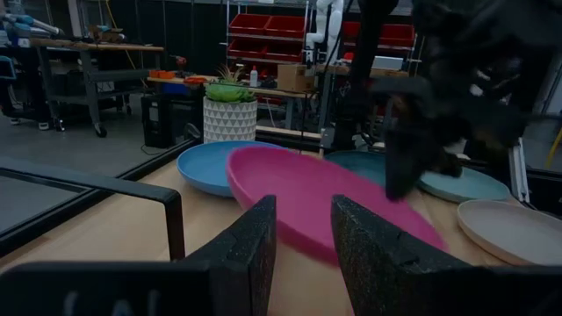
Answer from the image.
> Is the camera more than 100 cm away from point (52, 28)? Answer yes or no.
yes
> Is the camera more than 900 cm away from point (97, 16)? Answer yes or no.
no
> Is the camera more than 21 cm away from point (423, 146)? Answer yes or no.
yes
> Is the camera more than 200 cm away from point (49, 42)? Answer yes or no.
yes
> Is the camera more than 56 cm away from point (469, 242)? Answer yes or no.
no
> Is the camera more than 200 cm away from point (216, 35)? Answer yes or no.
yes
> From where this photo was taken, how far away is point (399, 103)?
28 cm
